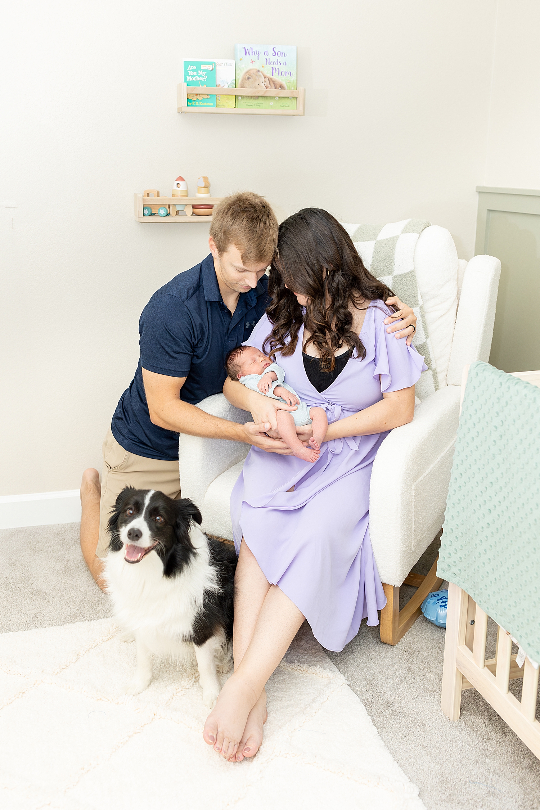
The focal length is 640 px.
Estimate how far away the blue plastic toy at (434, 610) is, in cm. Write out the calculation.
Opposite edges: (444, 589), (444, 627)
True span ~ 11.1 cm
Span in pixels = 627 - 589 = 38 px
Depth = focal length * true span / span in pixels = 640 * 11.1 / 38 = 186.9 cm
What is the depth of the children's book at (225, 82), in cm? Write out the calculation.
Opposite edges: (225, 59), (225, 107)
True span ~ 16.6 cm
Span in pixels = 107 - 59 = 48 px
Depth = focal length * true span / span in pixels = 640 * 16.6 / 48 = 221.3 cm
